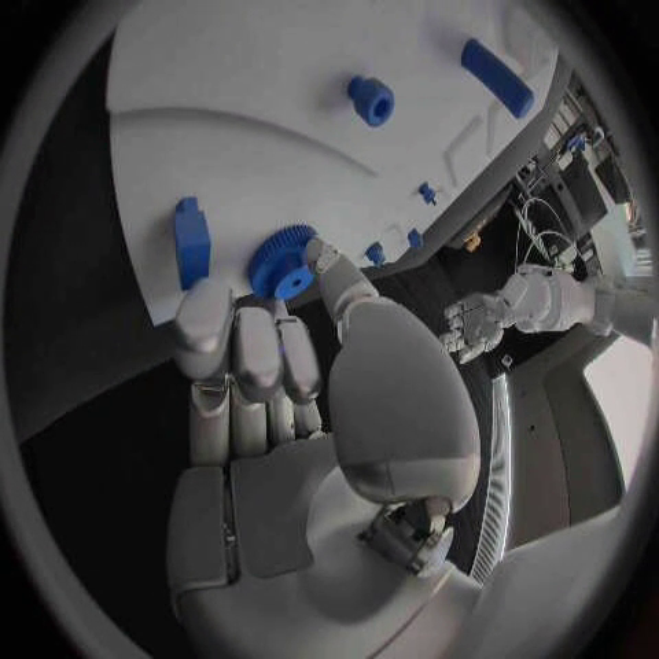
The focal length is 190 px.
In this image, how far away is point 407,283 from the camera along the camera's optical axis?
4.466 ft

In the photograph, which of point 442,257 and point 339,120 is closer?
point 339,120

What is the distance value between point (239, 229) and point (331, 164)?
6.0 centimetres

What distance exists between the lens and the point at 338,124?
6.2cm

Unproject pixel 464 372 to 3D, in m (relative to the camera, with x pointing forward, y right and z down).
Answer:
(1.483, 1.365, 0.341)

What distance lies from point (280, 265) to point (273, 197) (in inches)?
1.56

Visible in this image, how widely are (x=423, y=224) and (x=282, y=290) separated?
0.26 meters

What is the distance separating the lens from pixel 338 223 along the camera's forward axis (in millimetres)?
145

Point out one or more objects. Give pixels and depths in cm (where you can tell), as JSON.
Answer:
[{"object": "board", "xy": [234, 70]}, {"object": "blue block", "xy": [191, 240], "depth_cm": 5.3}, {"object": "gear", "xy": [282, 262], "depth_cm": 12.1}]

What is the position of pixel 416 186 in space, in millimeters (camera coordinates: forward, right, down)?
(156, 95, -117)

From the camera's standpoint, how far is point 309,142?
7.2cm

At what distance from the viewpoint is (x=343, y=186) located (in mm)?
112

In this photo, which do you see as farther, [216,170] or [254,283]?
[254,283]

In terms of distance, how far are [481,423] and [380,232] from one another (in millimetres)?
2117

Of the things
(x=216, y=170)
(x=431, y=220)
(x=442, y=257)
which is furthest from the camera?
(x=442, y=257)

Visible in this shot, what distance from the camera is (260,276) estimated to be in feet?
0.40

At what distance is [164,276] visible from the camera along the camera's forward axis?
0.263 ft

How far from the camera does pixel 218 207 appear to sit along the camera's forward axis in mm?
74
